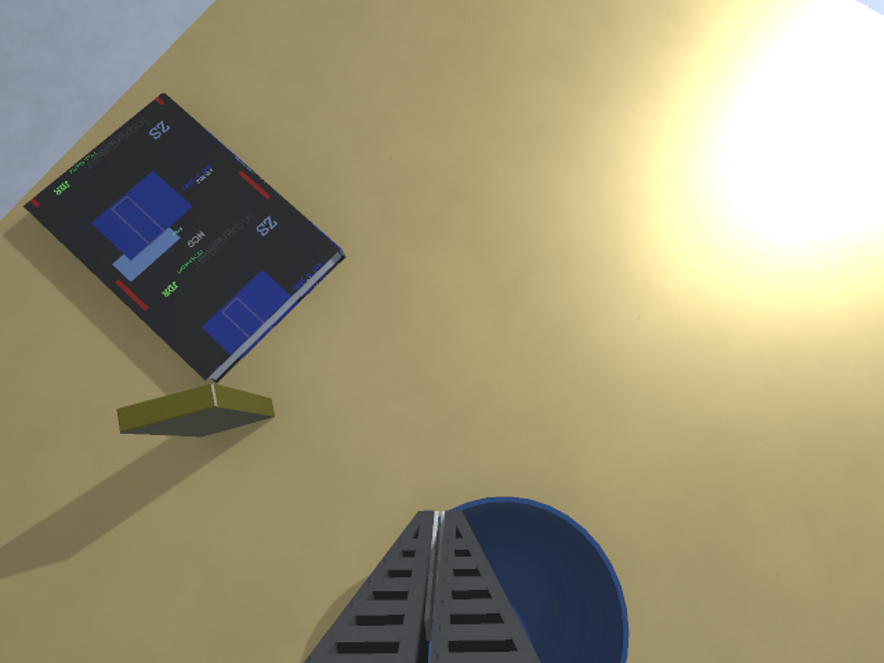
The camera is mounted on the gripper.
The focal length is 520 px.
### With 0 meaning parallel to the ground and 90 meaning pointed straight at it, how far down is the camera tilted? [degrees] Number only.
77

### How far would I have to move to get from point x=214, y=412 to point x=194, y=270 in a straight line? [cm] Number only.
12.2

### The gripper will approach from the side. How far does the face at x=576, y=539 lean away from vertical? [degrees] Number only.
28

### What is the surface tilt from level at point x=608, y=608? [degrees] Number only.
62

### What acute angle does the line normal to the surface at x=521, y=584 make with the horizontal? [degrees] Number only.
90

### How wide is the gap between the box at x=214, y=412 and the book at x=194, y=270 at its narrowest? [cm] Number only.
2.0

